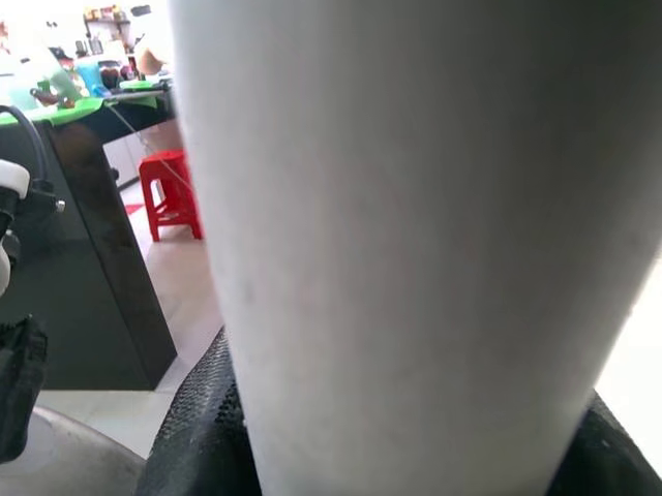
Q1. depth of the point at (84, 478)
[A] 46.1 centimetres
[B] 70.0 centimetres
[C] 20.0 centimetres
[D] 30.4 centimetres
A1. D

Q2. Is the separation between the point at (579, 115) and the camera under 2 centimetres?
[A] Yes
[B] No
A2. B

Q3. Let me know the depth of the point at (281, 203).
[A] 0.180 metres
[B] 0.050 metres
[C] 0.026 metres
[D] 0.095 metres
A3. B

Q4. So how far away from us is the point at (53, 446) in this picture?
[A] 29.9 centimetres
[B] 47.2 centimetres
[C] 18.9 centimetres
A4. A

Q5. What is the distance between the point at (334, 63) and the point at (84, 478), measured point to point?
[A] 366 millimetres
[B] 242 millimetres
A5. A

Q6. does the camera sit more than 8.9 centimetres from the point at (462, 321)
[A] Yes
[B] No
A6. B

